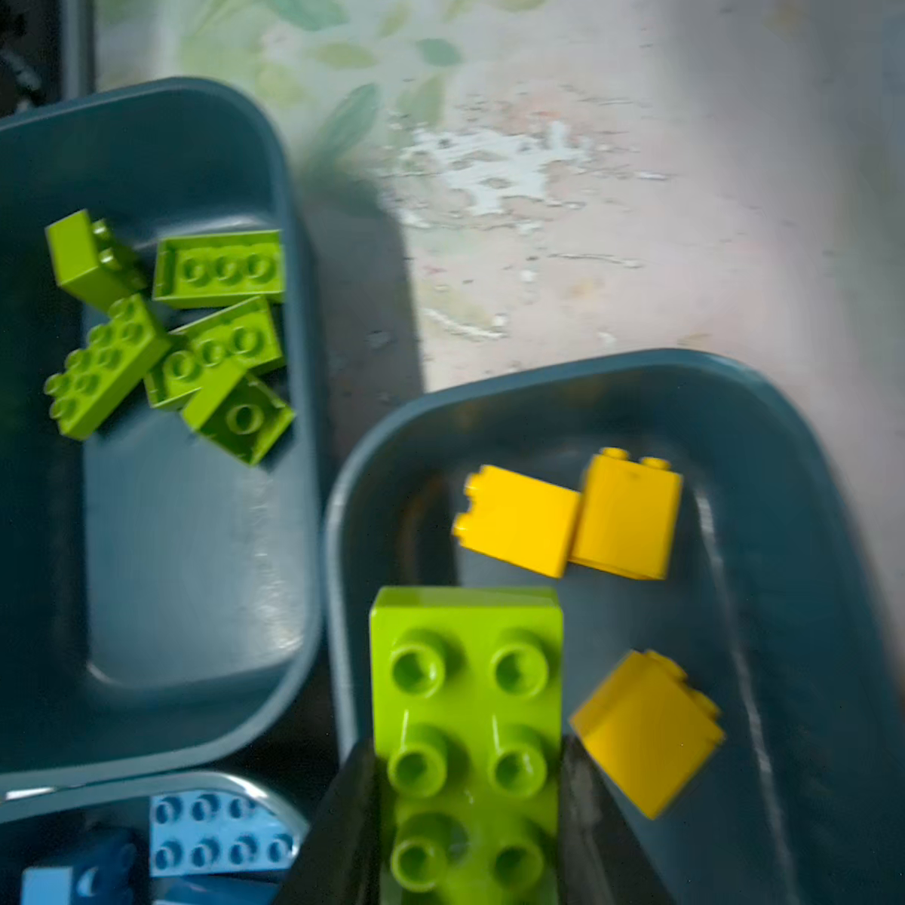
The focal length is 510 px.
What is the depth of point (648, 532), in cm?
19.1
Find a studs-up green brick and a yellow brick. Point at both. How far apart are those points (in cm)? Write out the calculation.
Studs-up green brick: pixel (465, 645), depth ~ 7.9 cm
Yellow brick: pixel (646, 727), depth ~ 18.1 cm
Gap in the image plane ~ 8.8 cm
Depth gap = 18.1 - 7.9 = 10.2 cm
Distance = sqrt(gap in the image plane**2 + depth gap**2) = sqrt(8.8**2 + 10.2**2) = 13.5 cm
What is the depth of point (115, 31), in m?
0.296
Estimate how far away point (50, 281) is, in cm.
25.6
